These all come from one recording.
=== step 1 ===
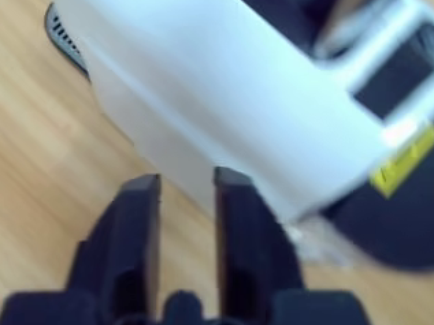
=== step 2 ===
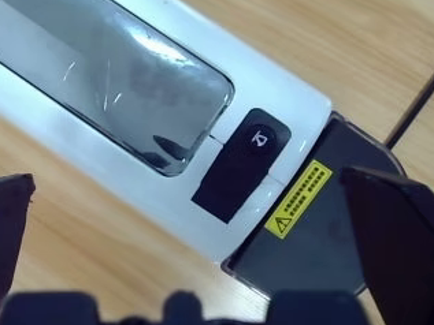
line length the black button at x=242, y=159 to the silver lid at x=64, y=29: 9.4 centimetres
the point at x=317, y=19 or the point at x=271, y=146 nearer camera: The point at x=271, y=146
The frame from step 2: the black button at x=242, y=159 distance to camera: 16.9 centimetres
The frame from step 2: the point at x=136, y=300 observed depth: 38.5 centimetres
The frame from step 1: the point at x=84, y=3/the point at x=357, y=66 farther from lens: The point at x=84, y=3
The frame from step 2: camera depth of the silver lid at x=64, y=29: 17.4 centimetres
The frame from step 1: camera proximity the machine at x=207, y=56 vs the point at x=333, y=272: The machine at x=207, y=56
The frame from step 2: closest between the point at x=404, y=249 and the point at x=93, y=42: The point at x=404, y=249
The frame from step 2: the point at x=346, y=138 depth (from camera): 22.2 centimetres
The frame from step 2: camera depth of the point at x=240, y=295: 38.4 centimetres
